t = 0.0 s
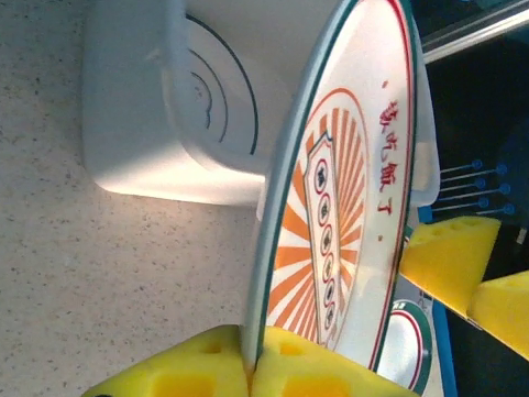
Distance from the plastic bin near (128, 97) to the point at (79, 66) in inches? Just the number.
4.6
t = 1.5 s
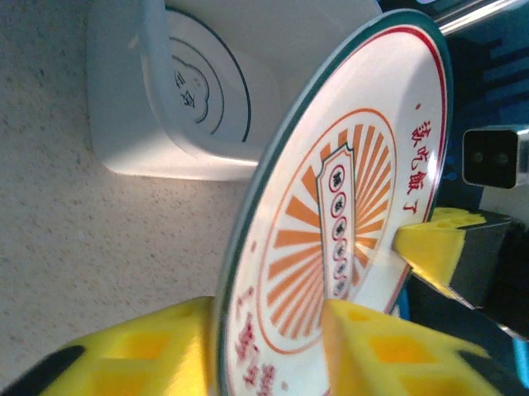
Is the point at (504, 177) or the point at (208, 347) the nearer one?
point at (208, 347)
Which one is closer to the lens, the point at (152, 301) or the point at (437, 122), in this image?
point at (437, 122)
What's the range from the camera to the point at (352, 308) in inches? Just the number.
3.2
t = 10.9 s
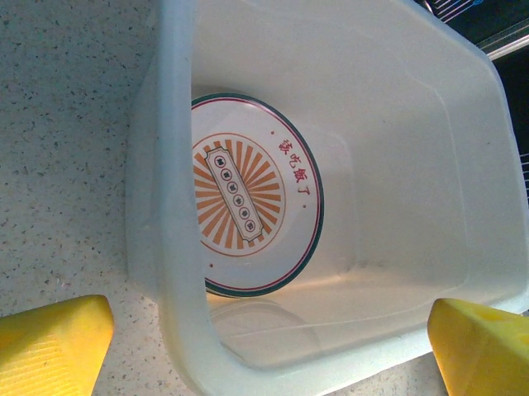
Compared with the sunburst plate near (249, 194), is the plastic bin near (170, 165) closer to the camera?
yes
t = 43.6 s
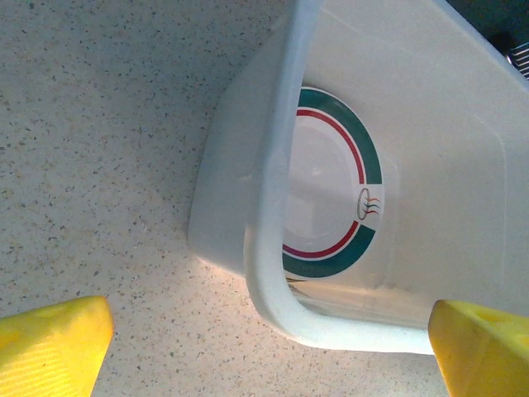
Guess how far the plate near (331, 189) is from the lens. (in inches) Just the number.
13.0
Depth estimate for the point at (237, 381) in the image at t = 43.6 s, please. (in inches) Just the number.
12.1
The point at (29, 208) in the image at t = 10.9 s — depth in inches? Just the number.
8.9
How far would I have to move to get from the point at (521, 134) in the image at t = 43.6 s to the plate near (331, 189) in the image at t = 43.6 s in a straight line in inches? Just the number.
7.9
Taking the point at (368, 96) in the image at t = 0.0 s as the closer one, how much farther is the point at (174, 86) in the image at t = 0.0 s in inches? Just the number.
2.8
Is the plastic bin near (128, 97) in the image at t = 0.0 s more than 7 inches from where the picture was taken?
yes
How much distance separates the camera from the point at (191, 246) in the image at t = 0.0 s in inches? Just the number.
16.9
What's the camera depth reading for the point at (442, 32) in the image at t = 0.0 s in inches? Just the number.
33.2
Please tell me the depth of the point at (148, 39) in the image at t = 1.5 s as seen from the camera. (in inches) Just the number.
6.7
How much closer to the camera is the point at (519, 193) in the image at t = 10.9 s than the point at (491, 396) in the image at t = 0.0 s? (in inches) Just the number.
19.4
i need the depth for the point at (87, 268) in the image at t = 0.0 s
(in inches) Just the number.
13.8
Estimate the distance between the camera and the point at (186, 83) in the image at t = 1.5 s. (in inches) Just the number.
14.9
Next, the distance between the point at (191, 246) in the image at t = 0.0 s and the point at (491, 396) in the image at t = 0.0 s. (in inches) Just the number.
26.3
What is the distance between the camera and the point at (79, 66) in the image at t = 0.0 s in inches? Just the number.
14.7
